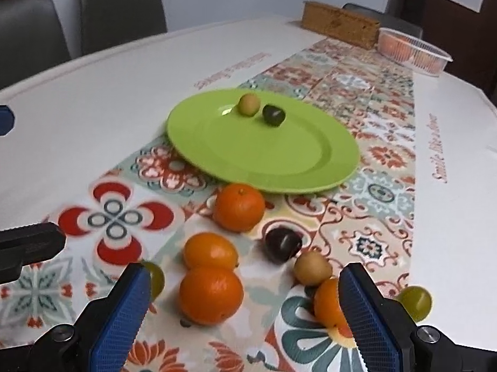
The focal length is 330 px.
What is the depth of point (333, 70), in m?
0.684
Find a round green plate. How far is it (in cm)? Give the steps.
Location: (307, 155)
Edge pixels: (168, 117), (357, 163)
Size in pixels = √((357 - 168)² + (163 - 117)²) = 195 px
Real size ≈ 21.3 cm
Distance from the camera = focal length · real size / size in pixels = 330 · 21.3 / 195 = 36.0 cm
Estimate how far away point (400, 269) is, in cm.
25.8
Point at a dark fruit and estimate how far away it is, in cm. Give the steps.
Location: (283, 242)
Edge pixels: (268, 257), (294, 230)
Size in pixels = √((294 - 268)² + (257 - 230)²) = 37 px
Real size ≈ 2.8 cm
Distance from the camera = focal length · real size / size in pixels = 330 · 2.8 / 37 = 25.0 cm
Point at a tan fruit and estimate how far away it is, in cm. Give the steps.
Location: (313, 269)
Edge pixels: (296, 278), (325, 258)
Size in pixels = √((325 - 296)² + (278 - 258)²) = 35 px
Real size ≈ 2.5 cm
Distance from the camera = focal length · real size / size in pixels = 330 · 2.5 / 35 = 23.6 cm
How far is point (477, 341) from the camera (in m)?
0.200
